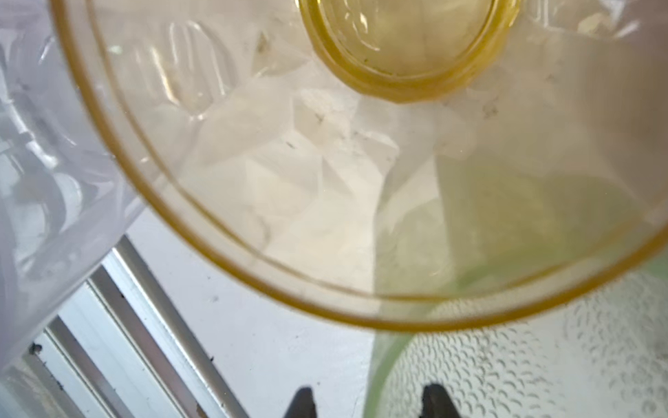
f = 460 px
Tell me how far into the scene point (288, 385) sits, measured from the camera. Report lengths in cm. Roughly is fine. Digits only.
19
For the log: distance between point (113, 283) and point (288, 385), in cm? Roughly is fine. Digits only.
8
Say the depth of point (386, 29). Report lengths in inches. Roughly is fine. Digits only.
5
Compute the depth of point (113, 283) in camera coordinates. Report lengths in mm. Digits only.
186
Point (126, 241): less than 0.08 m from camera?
no
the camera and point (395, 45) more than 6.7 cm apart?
yes
